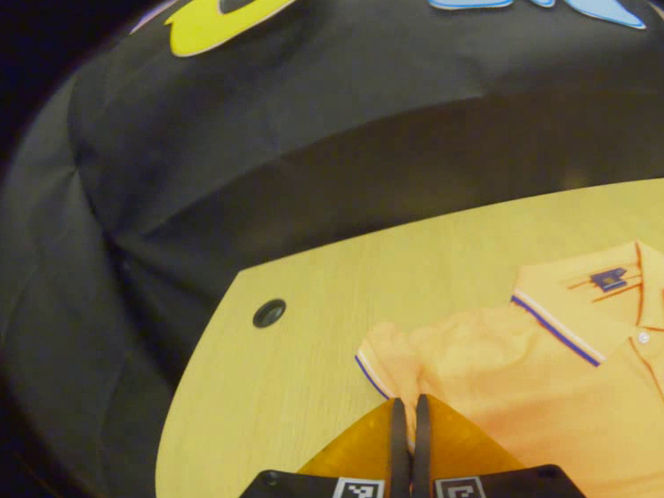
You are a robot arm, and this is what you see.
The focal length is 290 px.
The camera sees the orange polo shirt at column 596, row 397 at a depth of 0.092 m.
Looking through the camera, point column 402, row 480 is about 0.055 m away.
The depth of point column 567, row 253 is 0.226 m.
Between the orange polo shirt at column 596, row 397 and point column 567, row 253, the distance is 0.192 m.
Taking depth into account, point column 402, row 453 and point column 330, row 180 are 0.398 m apart.
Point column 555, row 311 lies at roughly 0.162 m from the camera.
